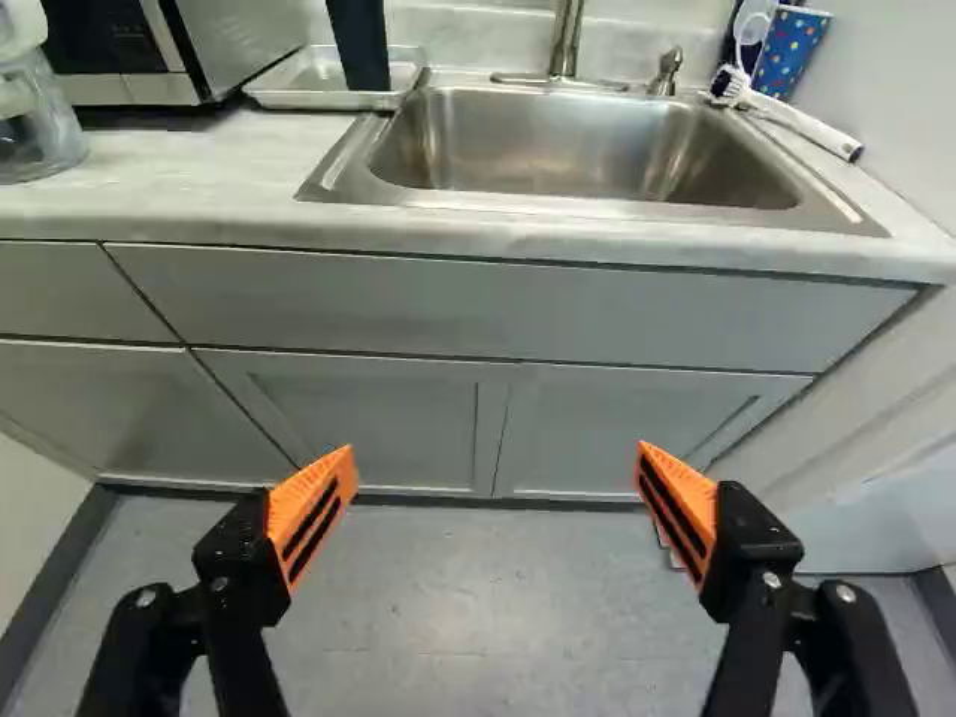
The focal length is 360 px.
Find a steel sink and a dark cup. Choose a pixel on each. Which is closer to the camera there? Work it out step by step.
Steel sink: at (583, 147), depth ~ 69.6 cm
Dark cup: at (359, 42), depth ~ 51.7 cm
Comparison: 51.7 < 69.6
Closer: dark cup
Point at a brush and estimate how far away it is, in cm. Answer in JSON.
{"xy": [799, 123], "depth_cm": 55.0}
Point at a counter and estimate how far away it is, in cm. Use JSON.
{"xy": [493, 227], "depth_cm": 35.0}
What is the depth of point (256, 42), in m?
0.523
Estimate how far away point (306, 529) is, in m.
0.136
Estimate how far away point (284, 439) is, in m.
0.720
